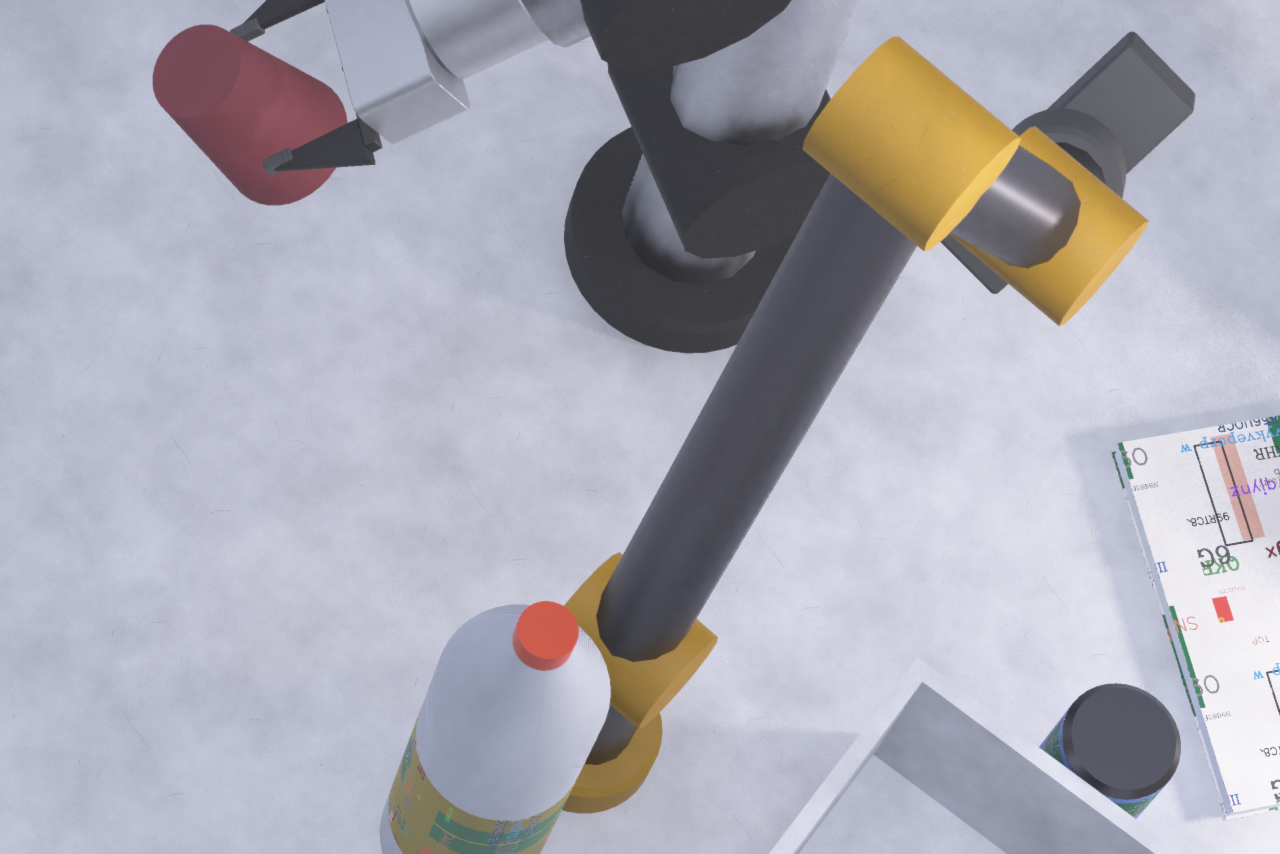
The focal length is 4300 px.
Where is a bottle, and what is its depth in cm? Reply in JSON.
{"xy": [499, 735], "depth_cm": 210.8}
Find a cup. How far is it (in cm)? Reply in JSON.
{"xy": [245, 109], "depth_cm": 207.9}
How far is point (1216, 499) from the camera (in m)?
2.495
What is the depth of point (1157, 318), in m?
2.554
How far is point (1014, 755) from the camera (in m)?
2.299
